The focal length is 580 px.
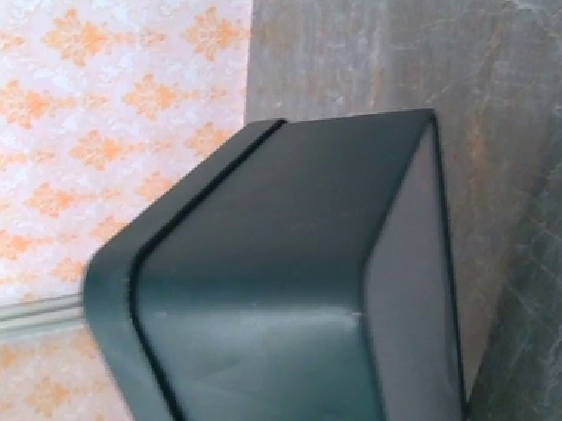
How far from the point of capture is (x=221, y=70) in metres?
0.618

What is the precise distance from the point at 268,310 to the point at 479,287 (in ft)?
0.554

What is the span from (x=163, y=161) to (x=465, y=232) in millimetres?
491

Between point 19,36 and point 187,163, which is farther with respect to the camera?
point 187,163

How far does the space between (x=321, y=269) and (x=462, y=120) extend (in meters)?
0.163

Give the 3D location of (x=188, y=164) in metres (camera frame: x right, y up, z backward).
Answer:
(-0.110, 0.054, -0.711)

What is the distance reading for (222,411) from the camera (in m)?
0.133

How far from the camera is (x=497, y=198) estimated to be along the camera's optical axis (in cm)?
23.8

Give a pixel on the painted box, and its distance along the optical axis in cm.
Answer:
(289, 288), 11.8 cm

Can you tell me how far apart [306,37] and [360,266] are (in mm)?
341

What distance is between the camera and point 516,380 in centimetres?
23.8

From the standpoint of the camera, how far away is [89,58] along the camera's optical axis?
0.571 m

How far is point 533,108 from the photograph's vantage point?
0.211m

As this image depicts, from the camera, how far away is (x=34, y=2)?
0.517m

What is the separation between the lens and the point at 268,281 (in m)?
0.120

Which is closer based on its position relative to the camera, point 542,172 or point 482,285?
point 542,172

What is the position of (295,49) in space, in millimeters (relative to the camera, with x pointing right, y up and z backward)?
(12, 124, -458)

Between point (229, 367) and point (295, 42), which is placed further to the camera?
point (295, 42)
